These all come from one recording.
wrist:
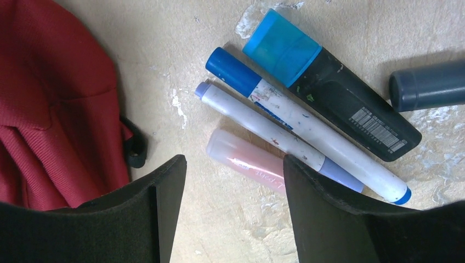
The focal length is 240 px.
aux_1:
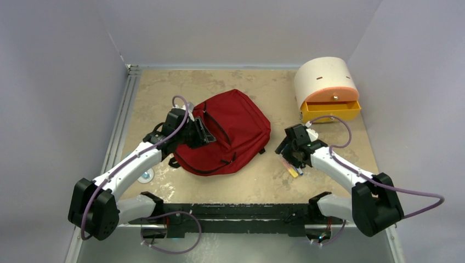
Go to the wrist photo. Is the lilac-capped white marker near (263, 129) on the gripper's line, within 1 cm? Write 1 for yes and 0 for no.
0
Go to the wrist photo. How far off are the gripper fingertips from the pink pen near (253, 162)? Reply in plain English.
Straight-line range from the fingertips to the pink pen near (253, 162): 1.3 cm.
